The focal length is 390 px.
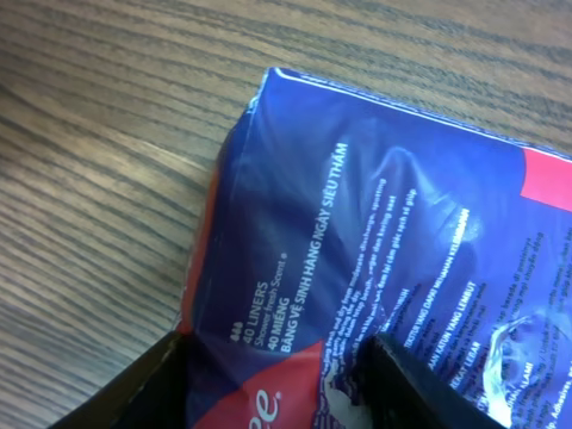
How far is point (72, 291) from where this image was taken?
13.6 cm

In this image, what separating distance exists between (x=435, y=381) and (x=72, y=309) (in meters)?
0.123

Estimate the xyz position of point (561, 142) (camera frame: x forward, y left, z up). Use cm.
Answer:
(14.7, -10.4, 2.7)

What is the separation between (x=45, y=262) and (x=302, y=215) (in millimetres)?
108

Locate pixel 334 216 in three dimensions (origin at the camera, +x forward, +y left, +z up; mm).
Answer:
(79, -10, 0)

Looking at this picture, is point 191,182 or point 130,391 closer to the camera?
point 130,391

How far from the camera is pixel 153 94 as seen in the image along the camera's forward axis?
142mm

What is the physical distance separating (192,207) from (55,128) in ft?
0.193

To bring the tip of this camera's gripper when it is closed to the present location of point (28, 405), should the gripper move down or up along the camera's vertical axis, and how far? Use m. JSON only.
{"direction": "down", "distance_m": 0.033}

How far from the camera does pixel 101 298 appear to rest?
5.38 inches

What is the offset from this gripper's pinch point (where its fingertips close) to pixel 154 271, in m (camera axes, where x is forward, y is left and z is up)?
(0.043, 0.045, 0.014)

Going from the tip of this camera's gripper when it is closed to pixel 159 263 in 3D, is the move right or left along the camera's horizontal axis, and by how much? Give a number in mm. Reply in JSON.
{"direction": "left", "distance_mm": 44}

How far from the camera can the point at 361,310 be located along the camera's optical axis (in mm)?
82

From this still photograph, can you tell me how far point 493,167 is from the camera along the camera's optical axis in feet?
0.279

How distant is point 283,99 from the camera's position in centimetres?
8.1

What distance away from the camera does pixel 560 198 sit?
0.086 meters

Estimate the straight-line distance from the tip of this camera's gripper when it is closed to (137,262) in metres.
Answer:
0.069

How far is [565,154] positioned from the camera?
0.146 m

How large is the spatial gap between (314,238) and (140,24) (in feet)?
0.383

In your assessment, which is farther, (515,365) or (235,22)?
(235,22)

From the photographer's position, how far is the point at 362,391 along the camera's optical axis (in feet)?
0.277

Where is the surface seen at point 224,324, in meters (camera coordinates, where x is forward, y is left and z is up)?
(0.081, 0.013, -0.023)

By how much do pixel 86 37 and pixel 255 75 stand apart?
0.065m

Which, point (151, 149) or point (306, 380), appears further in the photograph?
point (151, 149)

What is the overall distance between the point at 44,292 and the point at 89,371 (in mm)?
32
